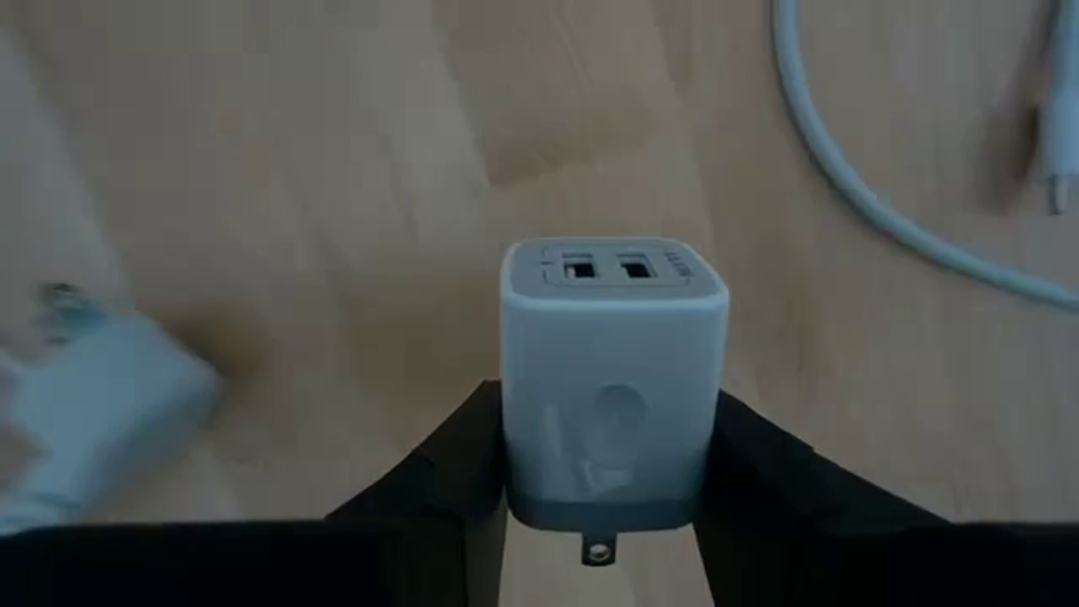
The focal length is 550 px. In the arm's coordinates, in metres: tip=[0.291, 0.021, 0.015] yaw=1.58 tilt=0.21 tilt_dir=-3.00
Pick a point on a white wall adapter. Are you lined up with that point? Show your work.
White wall adapter: pixel (616, 380)
Where the gripper would land: (595, 397)
Offset right in the picture: about 0.000 m
Offset up in the picture: about 0.013 m
Picture right, in the arm's axes = (cos(yaw), sin(yaw)) = (cos(1.58), sin(1.58)) = (-0.009, 1.000)
Picture up, in the arm's axes = (-sin(yaw), cos(yaw)) = (-1.000, -0.009)
Move = offset right * picture right + offset up * picture up = 0.000 * (-0.009, 1.000) + 0.013 * (-1.000, -0.009) = (-0.013, 0.000) m
New position = tip + move = (0.291, 0.021) + (-0.013, 0.000) = (0.278, 0.021) m
Length of the move = sqrt((-0.013)^2 + 0.000^2) = 0.013 m
Lined up (within 0.02 m)? 0.013 < 0.02, so yes
